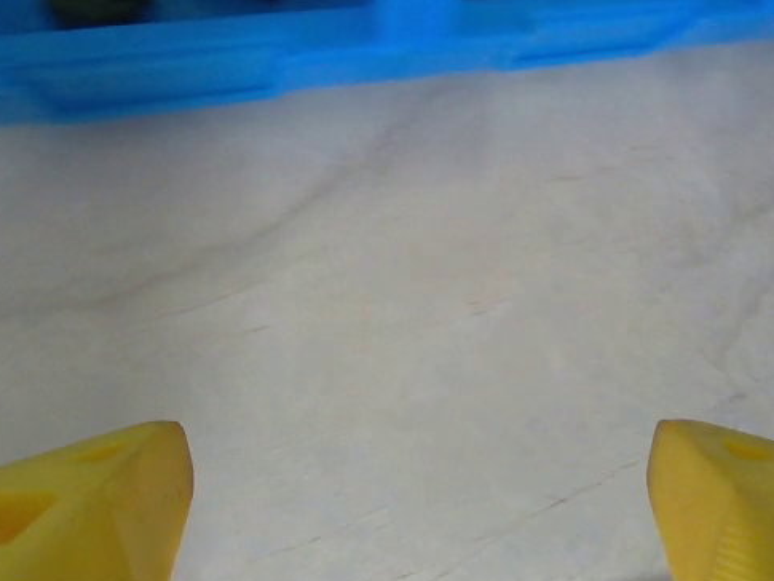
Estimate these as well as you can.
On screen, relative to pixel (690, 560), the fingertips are higher.
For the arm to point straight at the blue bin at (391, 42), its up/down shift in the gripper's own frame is 0.037 m up.
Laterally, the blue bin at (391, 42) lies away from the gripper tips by 0.007 m left.
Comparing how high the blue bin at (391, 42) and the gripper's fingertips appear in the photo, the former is higher.
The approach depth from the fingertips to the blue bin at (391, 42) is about 0.128 m.
